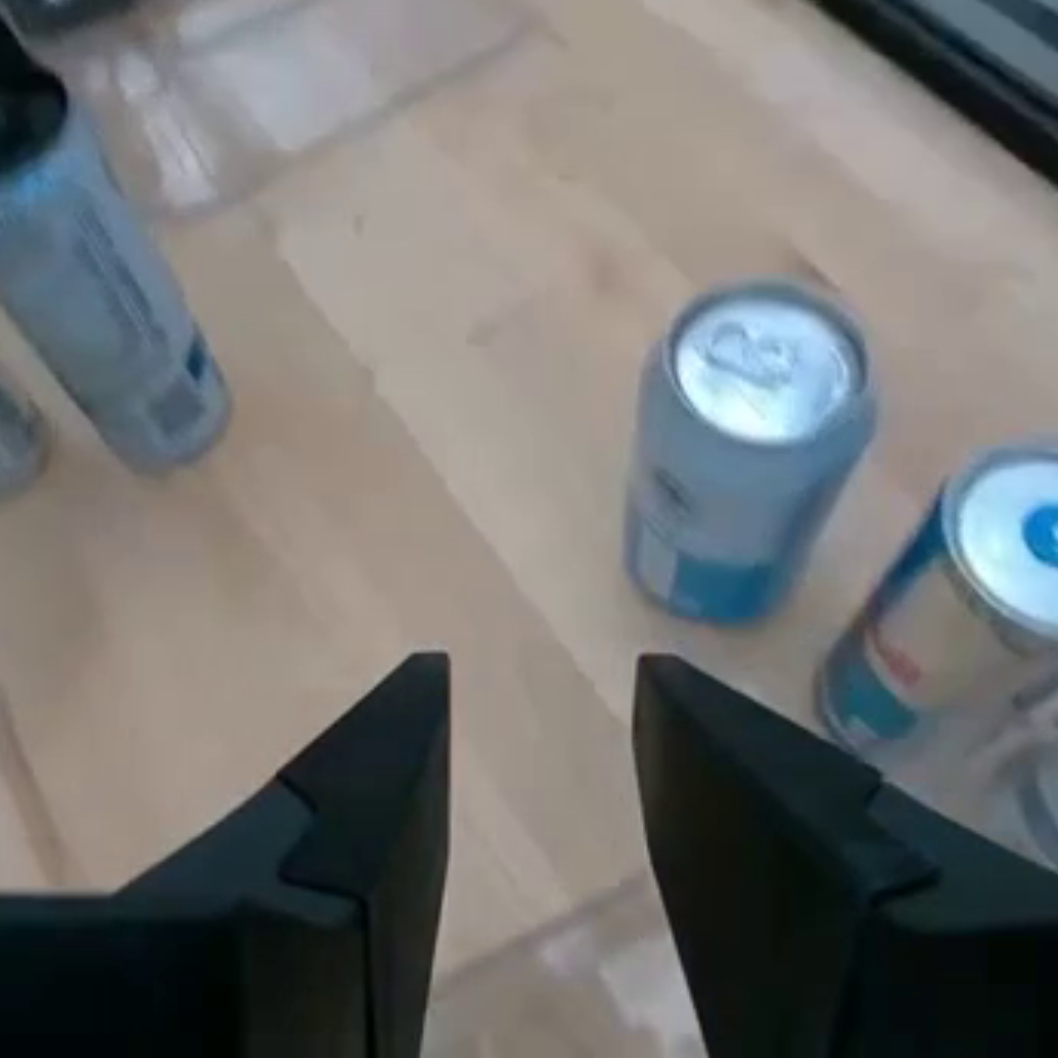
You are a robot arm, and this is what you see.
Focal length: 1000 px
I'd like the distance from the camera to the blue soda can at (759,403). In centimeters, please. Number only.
25.9
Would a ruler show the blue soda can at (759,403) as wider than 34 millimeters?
Yes.
